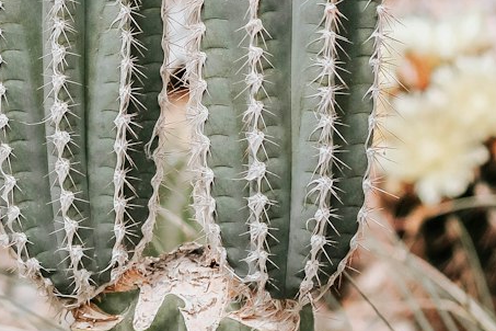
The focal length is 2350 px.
<question>Checking: how far is the brown scar on cactus stem at 193,296 from my camera right now? (Unit: meters)</question>
<answer>1.049</answer>
